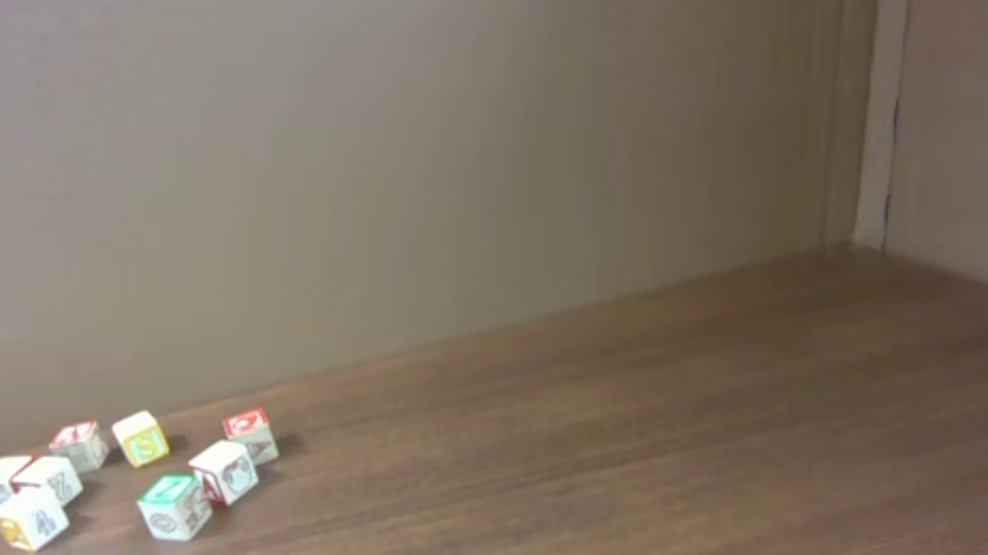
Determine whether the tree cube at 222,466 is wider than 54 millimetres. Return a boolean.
False
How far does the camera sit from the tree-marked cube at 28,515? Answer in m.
It's roughly 0.462 metres from the lens.
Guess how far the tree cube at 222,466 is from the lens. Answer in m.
0.458 metres, roughly.
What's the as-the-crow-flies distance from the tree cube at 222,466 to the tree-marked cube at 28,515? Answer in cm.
They're about 13.7 centimetres apart.
